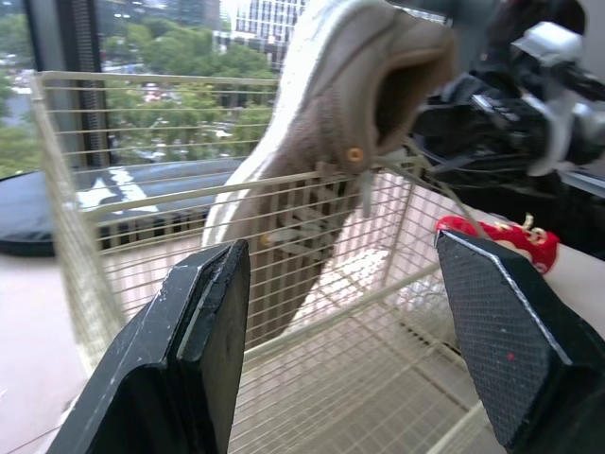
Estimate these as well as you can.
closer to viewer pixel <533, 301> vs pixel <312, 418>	pixel <533, 301>
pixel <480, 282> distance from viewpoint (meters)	0.08
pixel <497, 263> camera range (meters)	0.07
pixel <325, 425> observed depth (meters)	0.28
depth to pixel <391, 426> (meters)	0.28
